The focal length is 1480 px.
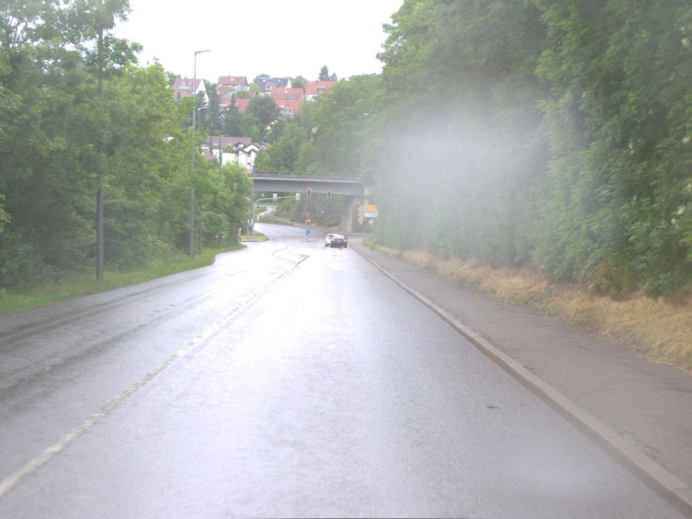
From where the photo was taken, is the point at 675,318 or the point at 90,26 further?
the point at 90,26

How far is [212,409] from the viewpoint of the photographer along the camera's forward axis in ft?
42.0

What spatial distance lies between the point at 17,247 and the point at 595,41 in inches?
553

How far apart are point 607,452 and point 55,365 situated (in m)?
8.20

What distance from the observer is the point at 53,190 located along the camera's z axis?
4045 cm

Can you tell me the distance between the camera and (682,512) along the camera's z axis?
8109 millimetres

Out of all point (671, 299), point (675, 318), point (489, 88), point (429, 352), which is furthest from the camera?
point (489, 88)

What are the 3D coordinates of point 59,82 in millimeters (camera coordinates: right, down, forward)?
(-7099, -4348, 36751)

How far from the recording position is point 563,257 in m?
32.5

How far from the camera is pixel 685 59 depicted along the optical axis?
2174 cm

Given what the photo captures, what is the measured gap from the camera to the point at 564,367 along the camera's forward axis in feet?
52.7

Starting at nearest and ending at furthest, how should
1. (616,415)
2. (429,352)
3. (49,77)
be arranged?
(616,415) → (429,352) → (49,77)

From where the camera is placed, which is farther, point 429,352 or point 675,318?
point 675,318

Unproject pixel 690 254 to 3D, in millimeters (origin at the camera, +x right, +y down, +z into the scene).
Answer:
(5112, -71, 21923)

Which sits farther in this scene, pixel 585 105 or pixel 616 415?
pixel 585 105

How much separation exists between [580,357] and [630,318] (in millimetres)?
5081

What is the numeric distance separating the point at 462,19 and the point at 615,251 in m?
13.9

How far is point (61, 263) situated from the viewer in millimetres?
40367

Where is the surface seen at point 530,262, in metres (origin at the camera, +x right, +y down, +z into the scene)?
(5.26, 0.08, 42.16)

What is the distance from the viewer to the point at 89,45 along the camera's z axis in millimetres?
37099

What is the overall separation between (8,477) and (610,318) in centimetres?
1620

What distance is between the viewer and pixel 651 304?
907 inches

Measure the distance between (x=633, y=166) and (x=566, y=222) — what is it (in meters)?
6.68
